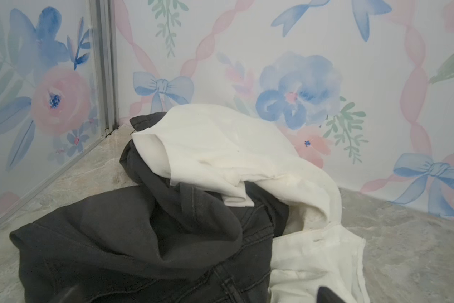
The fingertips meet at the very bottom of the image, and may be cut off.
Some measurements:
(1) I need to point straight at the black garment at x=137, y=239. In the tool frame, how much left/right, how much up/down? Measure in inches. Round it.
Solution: Move the gripper 2 in to the left and 3 in down.
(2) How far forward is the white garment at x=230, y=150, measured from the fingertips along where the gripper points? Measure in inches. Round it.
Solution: Roughly 9 in ahead of the tips.
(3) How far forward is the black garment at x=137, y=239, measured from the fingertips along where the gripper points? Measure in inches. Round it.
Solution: Roughly 4 in ahead of the tips.
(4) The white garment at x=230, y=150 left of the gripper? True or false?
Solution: False.
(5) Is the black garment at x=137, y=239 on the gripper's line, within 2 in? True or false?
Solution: False.
